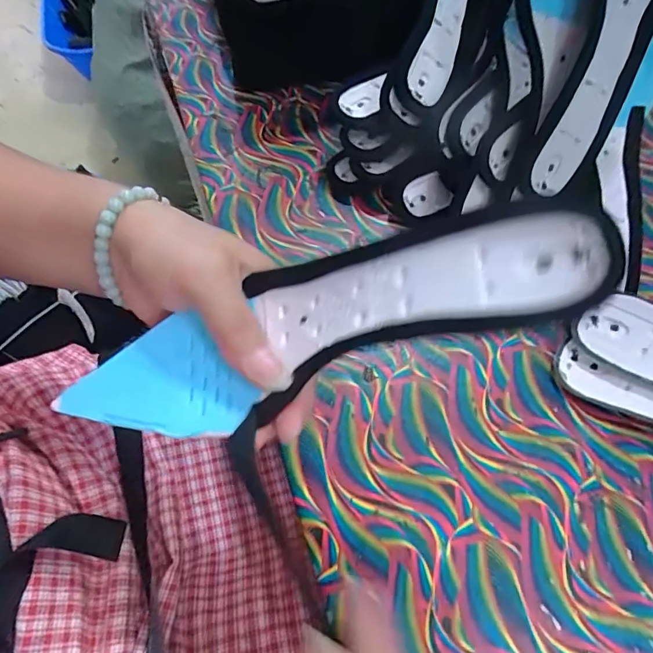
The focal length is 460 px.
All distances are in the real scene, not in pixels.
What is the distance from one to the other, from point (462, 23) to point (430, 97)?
3.23 inches

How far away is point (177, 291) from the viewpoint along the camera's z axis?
218 mm

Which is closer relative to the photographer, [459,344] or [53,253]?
[53,253]

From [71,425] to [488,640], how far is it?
1.064 feet

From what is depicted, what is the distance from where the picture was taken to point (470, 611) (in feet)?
0.796

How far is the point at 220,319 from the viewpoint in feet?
0.692

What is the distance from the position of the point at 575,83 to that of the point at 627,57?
1.68 inches

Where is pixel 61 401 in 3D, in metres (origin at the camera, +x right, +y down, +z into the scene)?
(-0.128, 0.036, 0.224)

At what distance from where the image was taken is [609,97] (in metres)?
0.303

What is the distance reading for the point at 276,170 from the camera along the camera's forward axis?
404mm

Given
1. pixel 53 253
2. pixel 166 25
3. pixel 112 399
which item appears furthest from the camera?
pixel 166 25

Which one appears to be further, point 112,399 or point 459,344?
point 459,344

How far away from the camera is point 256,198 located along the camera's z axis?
38.6cm

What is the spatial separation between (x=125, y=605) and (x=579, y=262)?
321mm

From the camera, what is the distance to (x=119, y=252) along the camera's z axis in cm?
23.6

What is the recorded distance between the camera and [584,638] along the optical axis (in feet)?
0.780

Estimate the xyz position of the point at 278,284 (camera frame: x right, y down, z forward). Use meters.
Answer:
(-0.023, -0.020, 0.222)

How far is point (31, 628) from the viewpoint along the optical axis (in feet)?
0.827

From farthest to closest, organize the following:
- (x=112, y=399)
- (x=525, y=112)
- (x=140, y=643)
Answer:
(x=525, y=112), (x=140, y=643), (x=112, y=399)

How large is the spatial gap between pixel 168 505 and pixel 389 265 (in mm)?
263

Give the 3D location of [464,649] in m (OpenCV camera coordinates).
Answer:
(0.070, 0.163, 0.234)

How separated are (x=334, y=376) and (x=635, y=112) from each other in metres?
0.302

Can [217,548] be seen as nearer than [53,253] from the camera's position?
No
